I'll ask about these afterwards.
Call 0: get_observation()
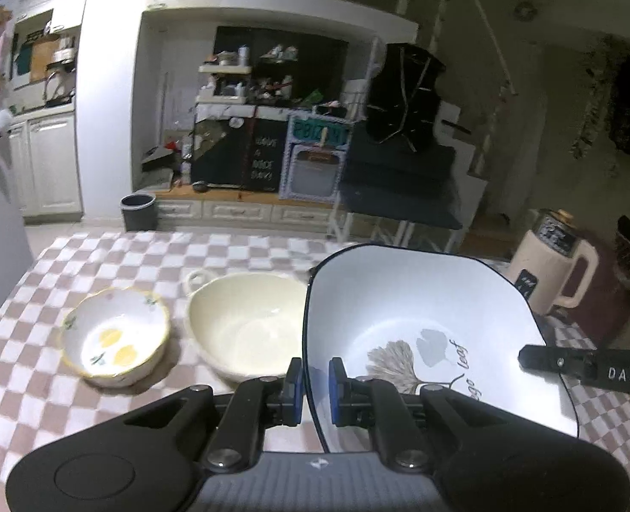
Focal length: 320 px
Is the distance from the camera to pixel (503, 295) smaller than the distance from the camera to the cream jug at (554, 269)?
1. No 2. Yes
2
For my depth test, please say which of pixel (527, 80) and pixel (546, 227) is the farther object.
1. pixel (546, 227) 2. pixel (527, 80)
2
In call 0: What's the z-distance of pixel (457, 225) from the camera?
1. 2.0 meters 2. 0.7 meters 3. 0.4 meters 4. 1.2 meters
1
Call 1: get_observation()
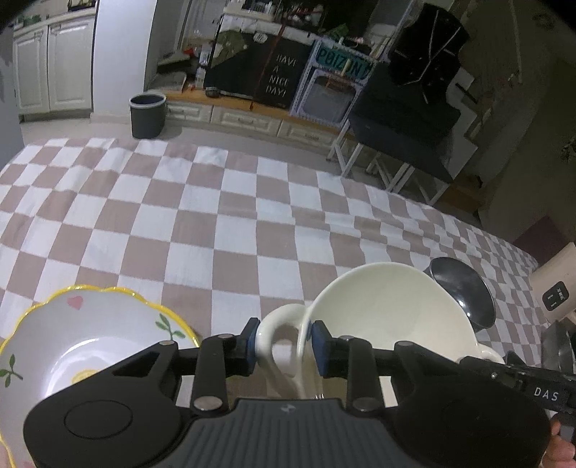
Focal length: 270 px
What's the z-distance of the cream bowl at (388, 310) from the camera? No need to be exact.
0.2 meters
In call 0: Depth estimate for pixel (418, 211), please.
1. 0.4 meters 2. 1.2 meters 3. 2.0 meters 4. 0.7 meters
3
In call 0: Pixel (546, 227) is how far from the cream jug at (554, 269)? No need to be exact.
0.1 meters
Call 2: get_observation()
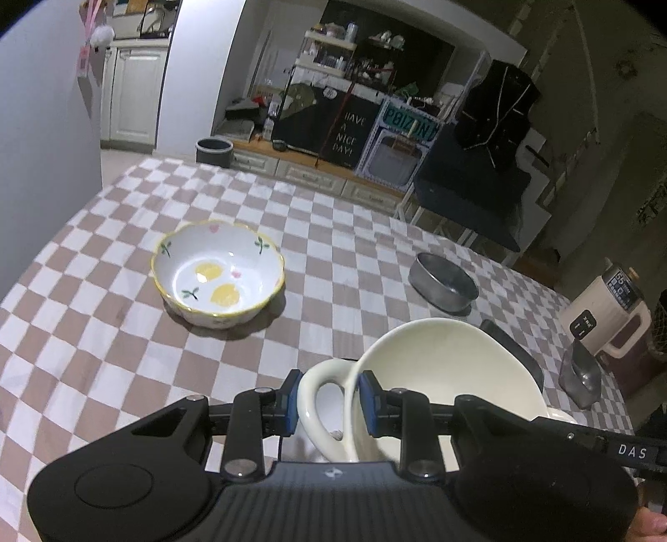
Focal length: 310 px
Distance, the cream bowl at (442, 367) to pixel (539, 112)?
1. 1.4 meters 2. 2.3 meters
2
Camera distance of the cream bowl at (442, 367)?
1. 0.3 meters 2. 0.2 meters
2
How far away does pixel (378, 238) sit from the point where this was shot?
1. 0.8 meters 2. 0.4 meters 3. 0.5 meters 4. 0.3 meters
3
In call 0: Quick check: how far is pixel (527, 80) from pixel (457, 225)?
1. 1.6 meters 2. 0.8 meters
1
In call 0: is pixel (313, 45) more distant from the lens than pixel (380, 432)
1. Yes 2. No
1
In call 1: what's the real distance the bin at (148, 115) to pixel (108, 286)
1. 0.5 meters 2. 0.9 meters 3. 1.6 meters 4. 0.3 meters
3
